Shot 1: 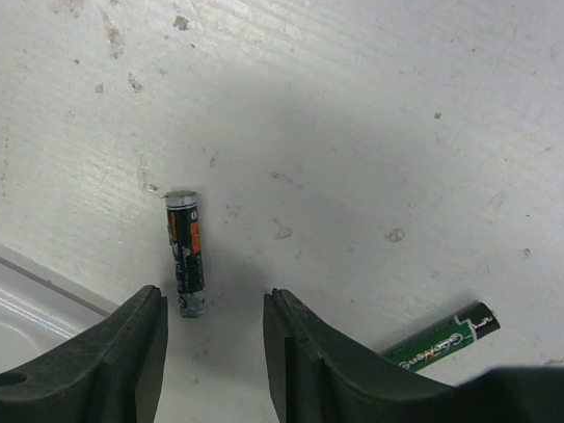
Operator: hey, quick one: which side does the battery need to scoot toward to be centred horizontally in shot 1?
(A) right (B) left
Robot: (A) right
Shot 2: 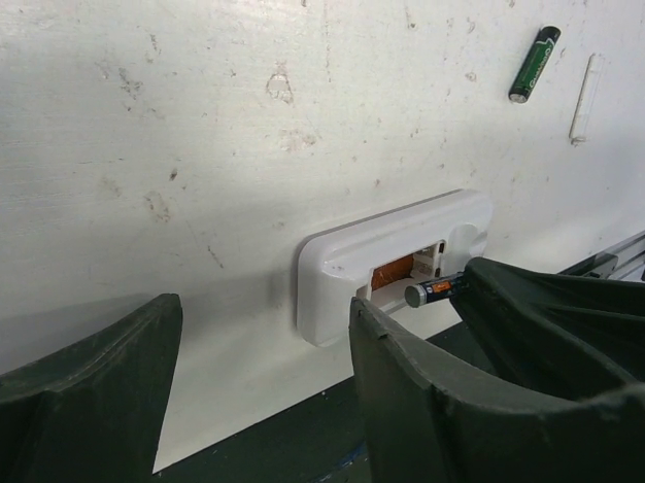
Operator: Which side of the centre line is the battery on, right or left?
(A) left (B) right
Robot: (B) right
